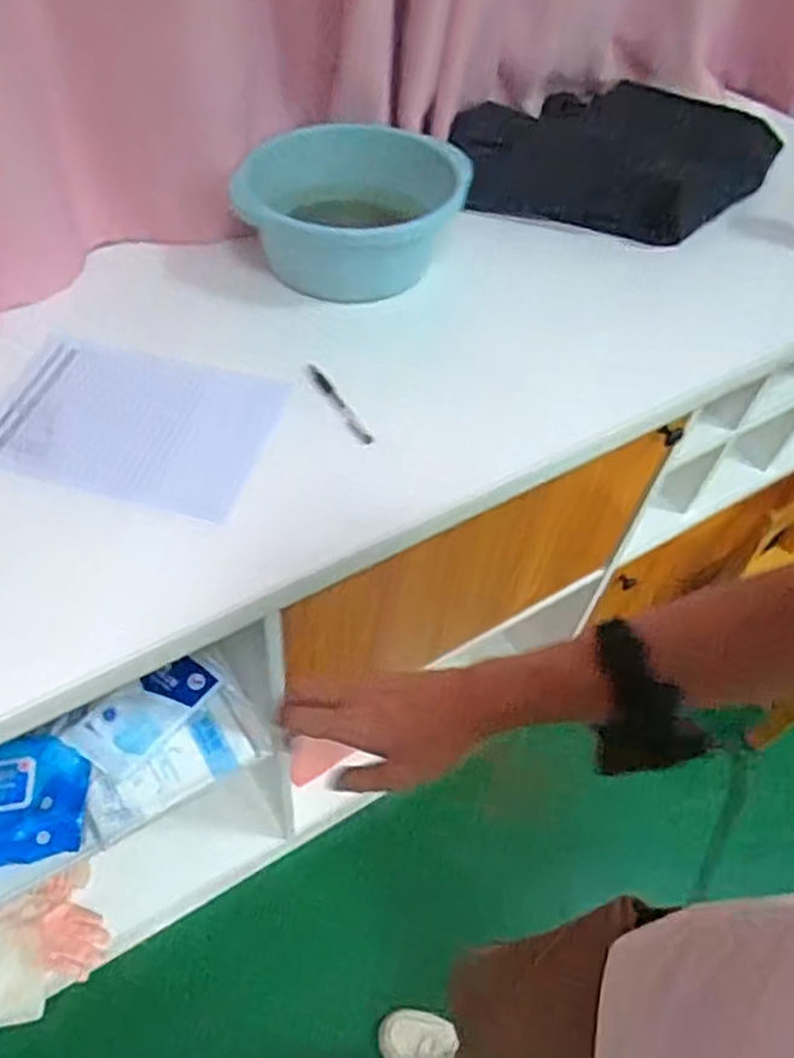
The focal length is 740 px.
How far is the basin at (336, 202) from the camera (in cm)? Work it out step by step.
Endpoints: (228, 197), (467, 197)
True span ≈ 29.5 cm
Apparent span = 467 - 228 = 239 px
Distance from the camera = focal length × true span / apparent span = 740 × 29.5 / 239 = 91.3 cm
